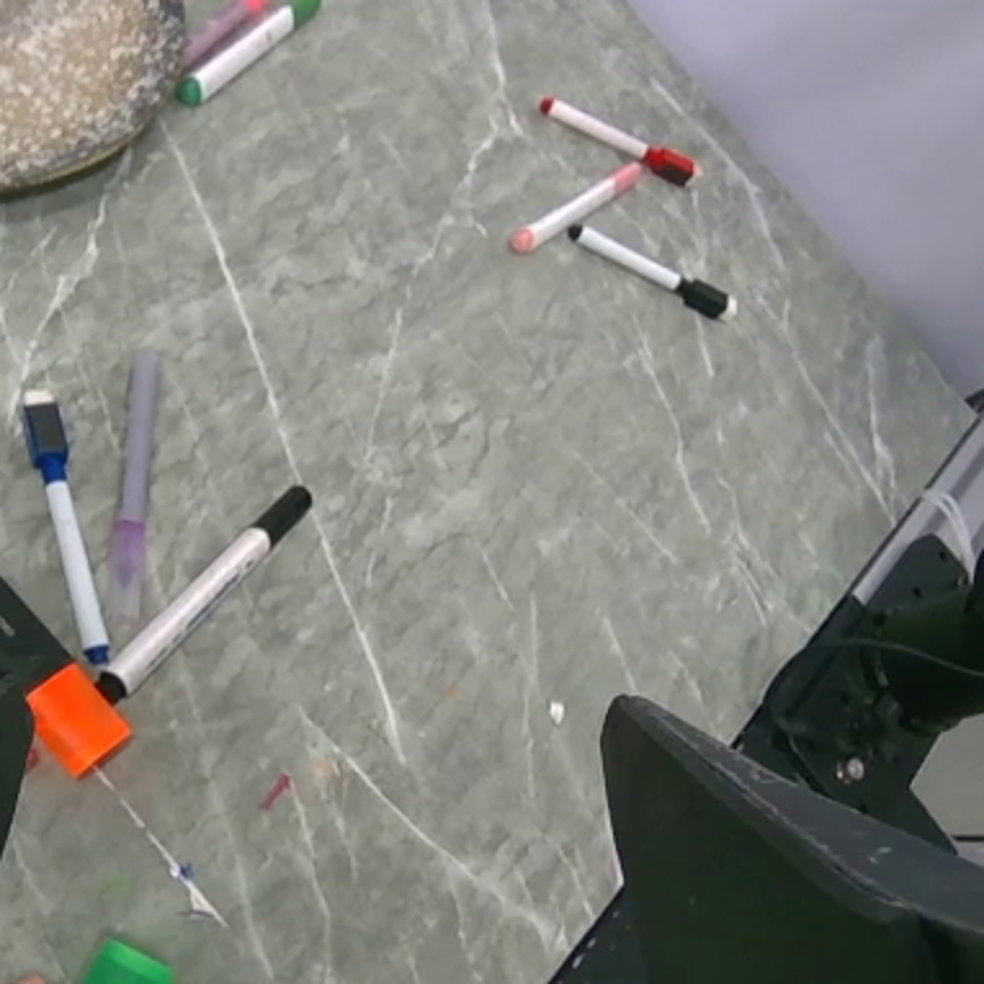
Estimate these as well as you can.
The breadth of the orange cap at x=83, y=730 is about 3.3 centimetres.
